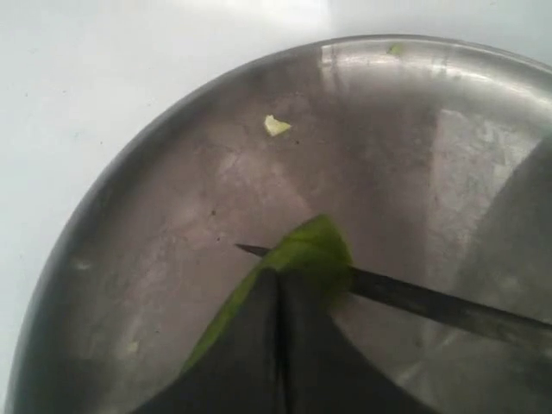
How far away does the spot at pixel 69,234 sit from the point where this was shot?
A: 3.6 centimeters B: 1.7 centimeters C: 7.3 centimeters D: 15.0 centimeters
D
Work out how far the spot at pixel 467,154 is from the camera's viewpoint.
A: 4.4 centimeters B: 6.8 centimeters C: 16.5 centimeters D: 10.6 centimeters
C
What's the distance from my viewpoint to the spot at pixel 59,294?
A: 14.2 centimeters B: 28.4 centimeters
A
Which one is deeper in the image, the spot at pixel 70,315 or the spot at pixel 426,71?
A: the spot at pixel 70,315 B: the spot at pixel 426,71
B
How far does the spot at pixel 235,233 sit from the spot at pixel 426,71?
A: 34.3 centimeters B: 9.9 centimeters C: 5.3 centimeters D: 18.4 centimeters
B
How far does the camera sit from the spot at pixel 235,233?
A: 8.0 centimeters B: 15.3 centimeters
B
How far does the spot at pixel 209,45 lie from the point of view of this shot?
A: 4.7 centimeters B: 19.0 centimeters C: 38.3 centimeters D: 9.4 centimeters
B
